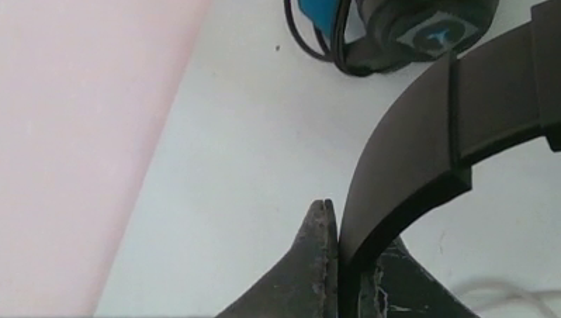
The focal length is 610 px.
Estimate how far the spot at pixel x=59, y=130 lies from the spot at pixel x=222, y=56 in the physical scene. I need it in inches. No need to be exact. Reply in plain English.
Straight-line distance, the spot at pixel x=222, y=56 to the spot at pixel x=59, y=130: 7 inches.
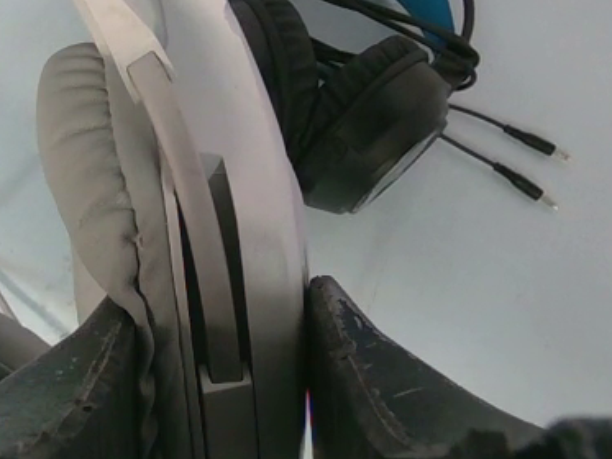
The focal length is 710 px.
Estimate how far the spot at pixel x=466, y=241 lies from the spot at pixel x=347, y=284 in the physical scene. I need it in inches. No need to be exact. Reply in plain English.
Straight-line distance, the spot at pixel x=347, y=284 to the spot at pixel x=466, y=241: 3 inches.
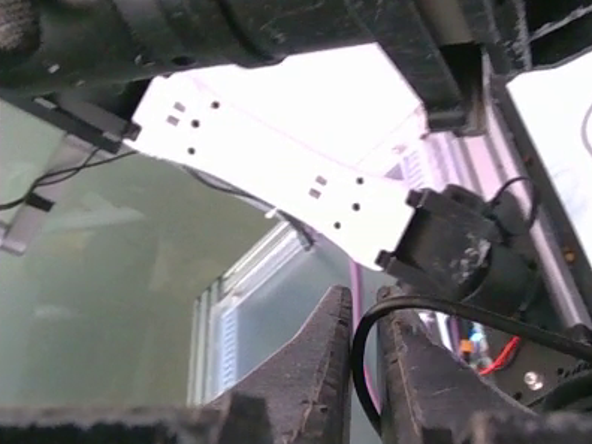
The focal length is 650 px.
Estimate how far the spot at pixel x=356, y=127 lies from the spot at pixel x=114, y=281 in the physical scene. I need it in inches. No need to be exact. Reply in plain English.
Straight-line distance, the spot at pixel x=114, y=281 to the spot at pixel x=356, y=127: 30 inches.
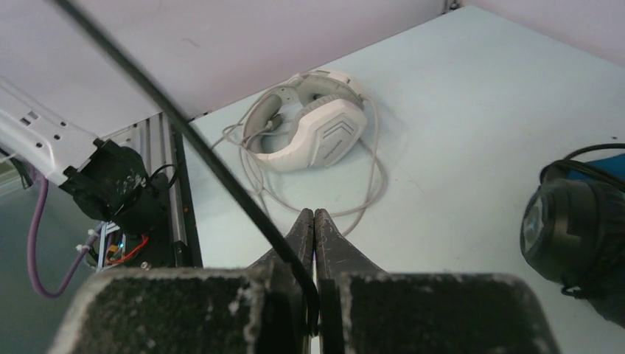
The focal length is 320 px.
Estimate how far the spot at pixel x=171, y=50 lies from the spot at pixel x=489, y=77 in the physical scene. I need it in inches. No need to be exact. Reply in plain English.
Straight-line distance, the spot at pixel x=489, y=77 to the spot at pixel x=171, y=50: 24 inches.
